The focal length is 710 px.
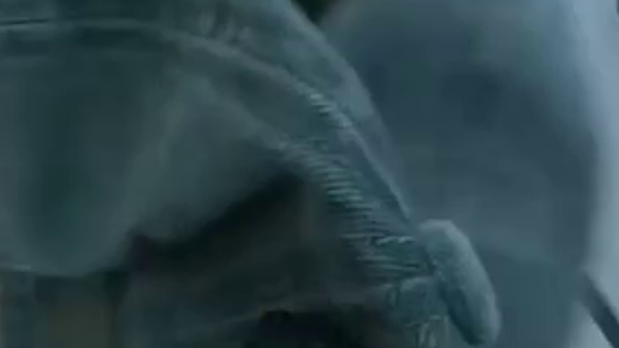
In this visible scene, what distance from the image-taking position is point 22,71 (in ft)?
0.42

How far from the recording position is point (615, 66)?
2389mm

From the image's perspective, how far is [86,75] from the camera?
12.6cm

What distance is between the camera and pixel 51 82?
0.419 ft

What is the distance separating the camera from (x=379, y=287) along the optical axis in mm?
101

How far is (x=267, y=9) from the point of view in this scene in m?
0.11

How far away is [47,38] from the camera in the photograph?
125mm

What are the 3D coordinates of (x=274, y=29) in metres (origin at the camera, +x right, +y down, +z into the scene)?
(-0.006, -0.022, 0.112)

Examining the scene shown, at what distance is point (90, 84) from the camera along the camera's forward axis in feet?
0.42

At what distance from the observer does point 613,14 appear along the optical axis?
255.3cm
